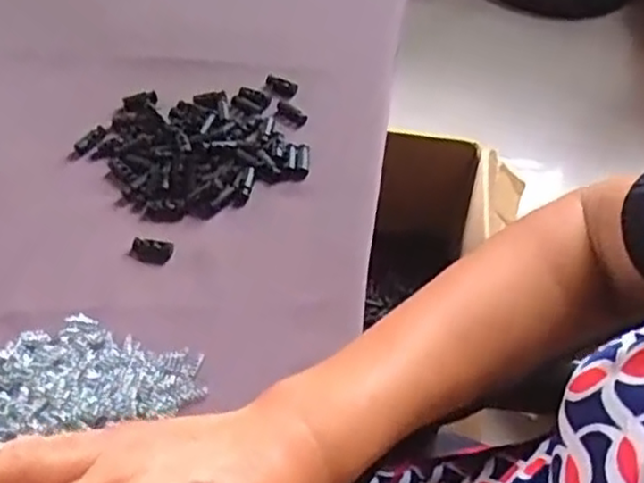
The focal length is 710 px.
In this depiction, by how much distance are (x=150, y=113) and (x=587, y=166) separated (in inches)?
64.67

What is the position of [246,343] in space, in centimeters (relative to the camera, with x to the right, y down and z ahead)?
(-4.3, 5.8, 40.4)

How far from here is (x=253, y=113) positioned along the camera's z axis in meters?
0.52

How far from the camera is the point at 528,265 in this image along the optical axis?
0.36 m

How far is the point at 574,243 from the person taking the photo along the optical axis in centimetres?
36.2

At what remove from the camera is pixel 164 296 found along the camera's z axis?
42.0 centimetres

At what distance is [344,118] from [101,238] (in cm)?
18.8

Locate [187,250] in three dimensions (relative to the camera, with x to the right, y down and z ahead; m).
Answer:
(-0.083, 0.006, 0.439)

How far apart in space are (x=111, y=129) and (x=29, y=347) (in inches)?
6.97

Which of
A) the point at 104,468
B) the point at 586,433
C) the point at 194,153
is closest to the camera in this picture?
the point at 586,433

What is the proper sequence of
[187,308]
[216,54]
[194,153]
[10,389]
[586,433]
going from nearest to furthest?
[586,433]
[10,389]
[187,308]
[194,153]
[216,54]

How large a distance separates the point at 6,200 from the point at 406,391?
0.31 m

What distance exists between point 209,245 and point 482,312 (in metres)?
0.18

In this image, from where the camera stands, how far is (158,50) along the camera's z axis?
0.55 meters

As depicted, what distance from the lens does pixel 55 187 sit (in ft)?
1.58

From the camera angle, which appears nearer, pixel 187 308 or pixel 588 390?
pixel 588 390

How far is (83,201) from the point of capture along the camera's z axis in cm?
47.1

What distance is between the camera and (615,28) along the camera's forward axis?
1.63 m

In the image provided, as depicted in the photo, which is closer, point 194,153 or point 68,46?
point 194,153

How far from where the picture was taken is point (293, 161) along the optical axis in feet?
1.59

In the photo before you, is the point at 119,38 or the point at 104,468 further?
the point at 119,38

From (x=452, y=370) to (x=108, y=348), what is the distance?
187 mm

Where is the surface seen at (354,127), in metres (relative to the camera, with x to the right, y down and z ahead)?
(0.023, -0.081, 0.498)
